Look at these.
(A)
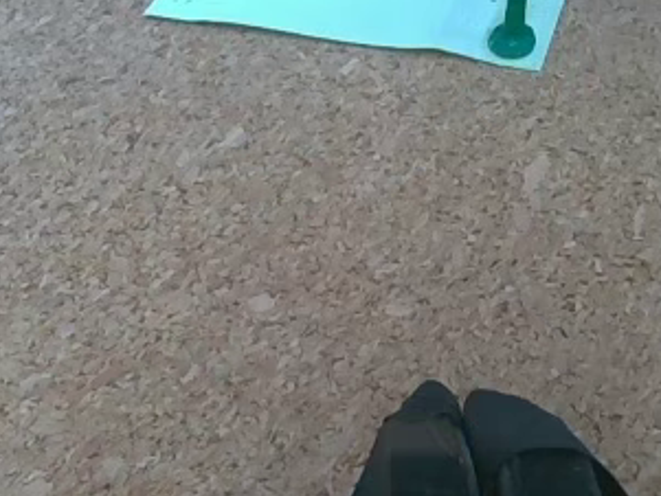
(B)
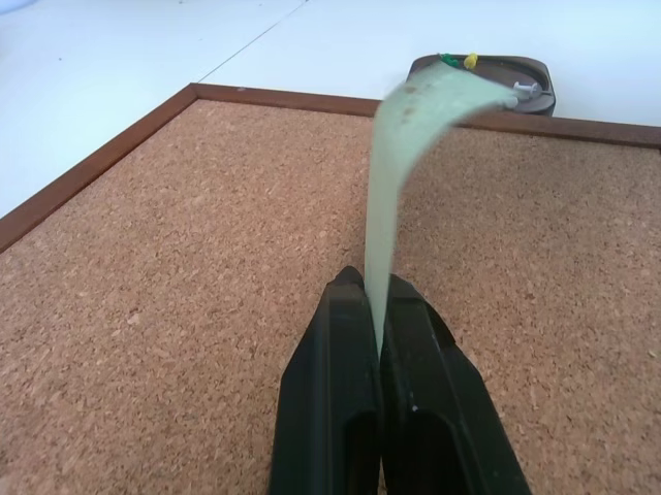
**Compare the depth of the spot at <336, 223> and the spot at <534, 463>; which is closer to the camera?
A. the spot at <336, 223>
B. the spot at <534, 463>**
B. the spot at <534, 463>

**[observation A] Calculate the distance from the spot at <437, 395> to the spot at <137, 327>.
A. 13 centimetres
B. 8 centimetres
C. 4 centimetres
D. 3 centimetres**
C. 4 centimetres

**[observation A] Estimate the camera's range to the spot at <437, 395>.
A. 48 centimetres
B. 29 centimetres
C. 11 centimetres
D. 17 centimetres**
C. 11 centimetres

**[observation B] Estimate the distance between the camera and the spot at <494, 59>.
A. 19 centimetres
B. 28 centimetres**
B. 28 centimetres

